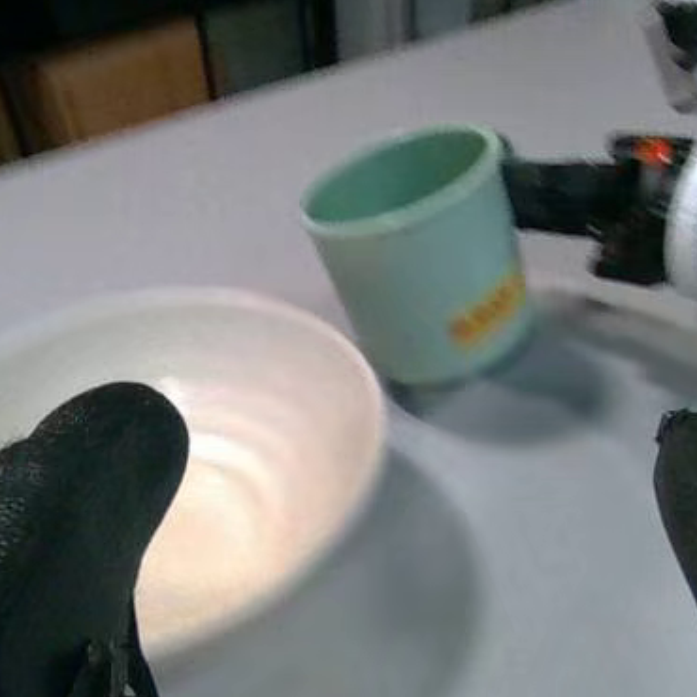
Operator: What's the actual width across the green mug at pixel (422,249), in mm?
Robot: 75 millimetres
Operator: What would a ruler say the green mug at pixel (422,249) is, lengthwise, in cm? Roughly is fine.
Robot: 11 centimetres
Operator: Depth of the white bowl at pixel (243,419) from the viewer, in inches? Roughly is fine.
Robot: 11 inches
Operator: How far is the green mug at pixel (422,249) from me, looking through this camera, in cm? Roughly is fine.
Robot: 28 centimetres
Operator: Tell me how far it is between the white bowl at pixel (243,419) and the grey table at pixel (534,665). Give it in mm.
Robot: 131 millimetres
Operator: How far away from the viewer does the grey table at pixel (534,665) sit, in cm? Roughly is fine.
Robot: 23 centimetres
